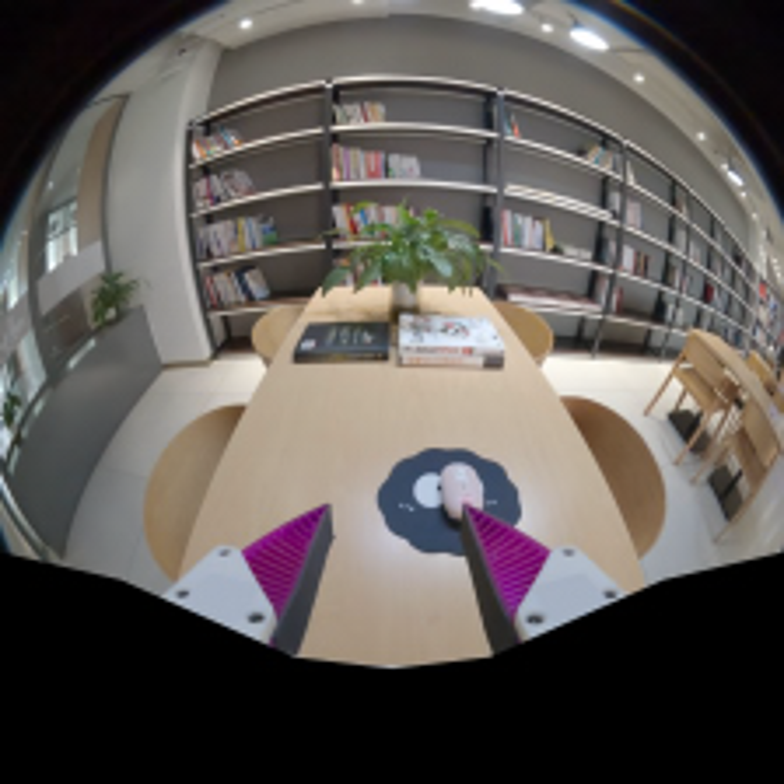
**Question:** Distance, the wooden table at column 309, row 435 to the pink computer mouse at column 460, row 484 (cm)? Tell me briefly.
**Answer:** It's about 28.9 cm.

